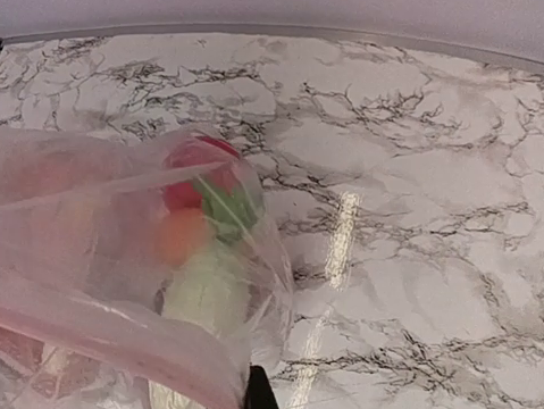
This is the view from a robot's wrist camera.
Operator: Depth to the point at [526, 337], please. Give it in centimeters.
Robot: 35.4
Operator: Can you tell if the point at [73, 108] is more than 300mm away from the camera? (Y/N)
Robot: Y
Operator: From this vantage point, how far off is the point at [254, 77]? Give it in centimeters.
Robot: 48.7
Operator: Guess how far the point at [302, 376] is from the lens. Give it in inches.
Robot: 15.5
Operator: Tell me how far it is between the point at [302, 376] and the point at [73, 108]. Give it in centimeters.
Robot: 50.1
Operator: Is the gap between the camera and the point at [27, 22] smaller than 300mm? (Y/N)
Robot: N
